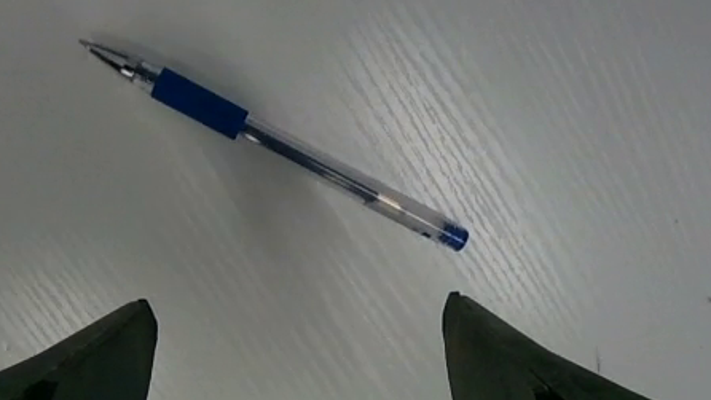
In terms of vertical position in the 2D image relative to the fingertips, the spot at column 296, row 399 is further down.
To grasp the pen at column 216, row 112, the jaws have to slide left.
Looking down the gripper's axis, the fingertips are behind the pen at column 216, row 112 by 72 millimeters.
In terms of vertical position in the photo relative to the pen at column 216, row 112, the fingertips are further down.
